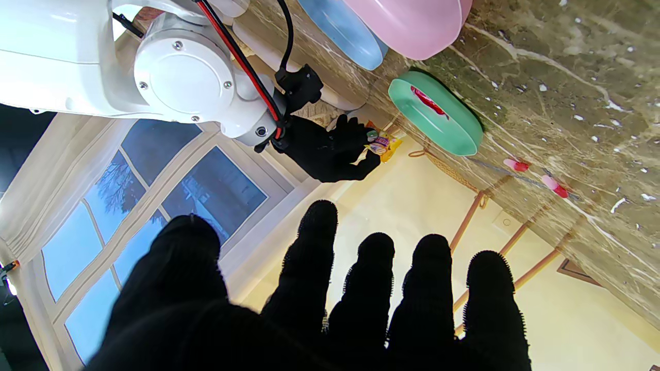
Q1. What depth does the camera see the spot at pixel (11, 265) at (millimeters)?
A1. 816 millimetres

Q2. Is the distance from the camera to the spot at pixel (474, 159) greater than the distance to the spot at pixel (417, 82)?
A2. yes

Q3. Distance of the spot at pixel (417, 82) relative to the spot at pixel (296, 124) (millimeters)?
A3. 141 millimetres

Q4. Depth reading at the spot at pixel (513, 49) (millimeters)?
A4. 181 millimetres

